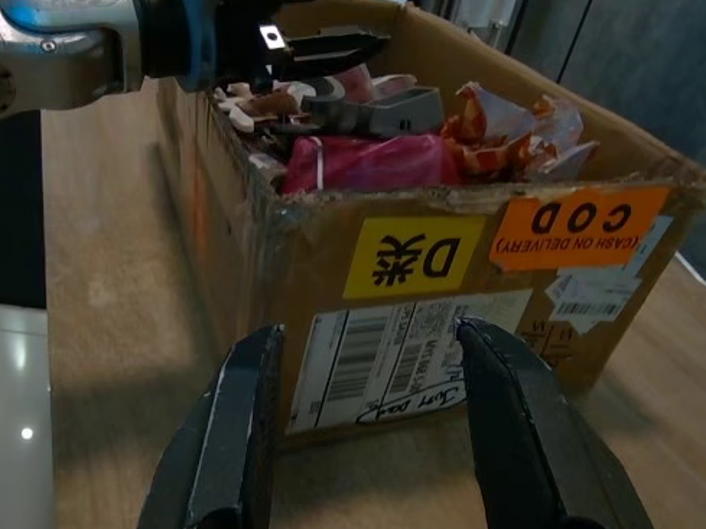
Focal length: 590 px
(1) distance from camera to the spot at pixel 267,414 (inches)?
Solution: ~3 in
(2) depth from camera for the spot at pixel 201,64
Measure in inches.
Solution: ~10 in
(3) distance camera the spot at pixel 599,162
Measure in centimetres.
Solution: ~33 cm
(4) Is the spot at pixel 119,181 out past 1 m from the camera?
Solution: No
